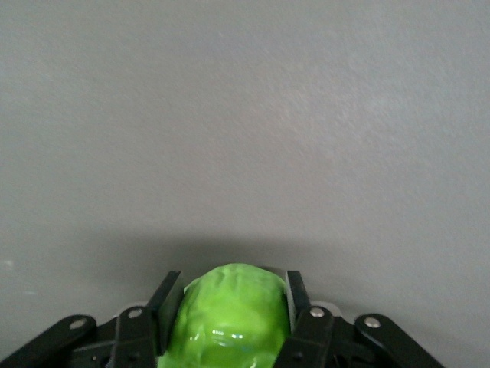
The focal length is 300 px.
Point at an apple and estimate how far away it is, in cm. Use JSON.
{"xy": [230, 317], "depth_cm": 12.1}
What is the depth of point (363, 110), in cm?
17.7
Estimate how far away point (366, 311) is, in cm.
17.9
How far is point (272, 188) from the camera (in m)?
0.183
